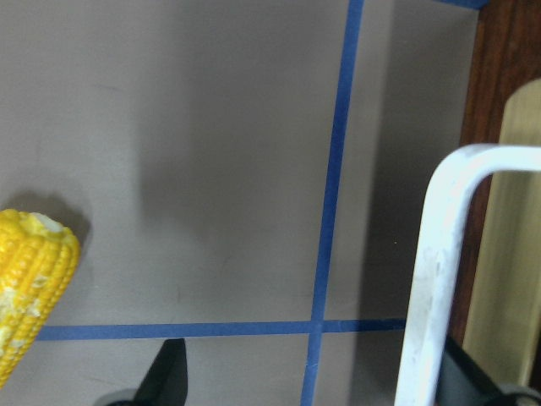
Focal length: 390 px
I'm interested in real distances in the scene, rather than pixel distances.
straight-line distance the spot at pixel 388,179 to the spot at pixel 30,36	24 centimeters
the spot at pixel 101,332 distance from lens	26 centimeters
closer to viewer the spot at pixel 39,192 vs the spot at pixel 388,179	The spot at pixel 39,192
